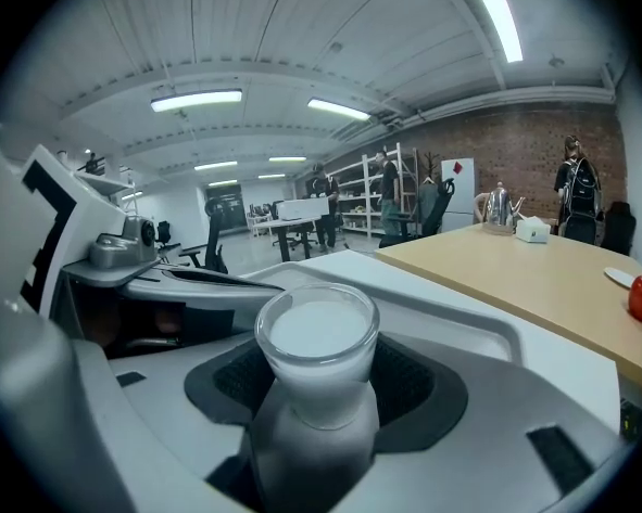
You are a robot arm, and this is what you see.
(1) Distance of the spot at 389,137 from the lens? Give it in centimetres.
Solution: Estimated at 324.7 cm.
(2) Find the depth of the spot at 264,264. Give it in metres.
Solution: Estimated at 2.927 m.
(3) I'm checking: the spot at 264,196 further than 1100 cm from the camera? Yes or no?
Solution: No.
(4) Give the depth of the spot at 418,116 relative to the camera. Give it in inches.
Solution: Its depth is about 87.3 in.
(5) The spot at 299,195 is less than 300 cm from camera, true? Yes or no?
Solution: No.
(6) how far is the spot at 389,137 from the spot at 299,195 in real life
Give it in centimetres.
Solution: roughly 367.3 cm
